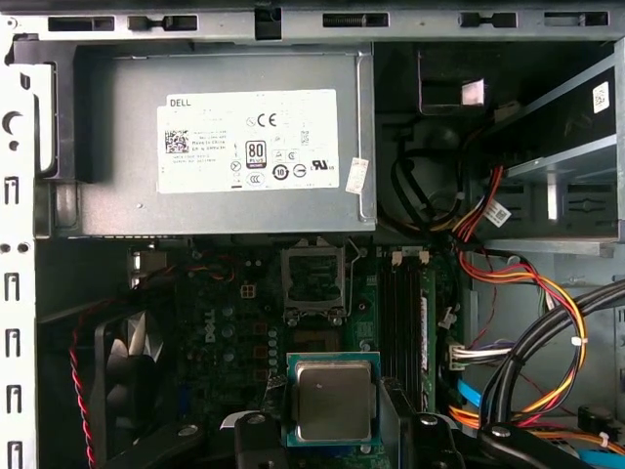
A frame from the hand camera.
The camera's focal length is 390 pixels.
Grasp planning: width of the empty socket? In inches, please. Maybe 2.0 in.
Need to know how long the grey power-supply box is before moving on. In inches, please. It's 4.8 in long.
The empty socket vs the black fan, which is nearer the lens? Pretty sure it's the black fan.
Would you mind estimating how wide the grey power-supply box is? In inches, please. 3.1 in or so.
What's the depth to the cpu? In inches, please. 6.0 in or so.
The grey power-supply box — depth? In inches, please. It's about 6.6 in away.
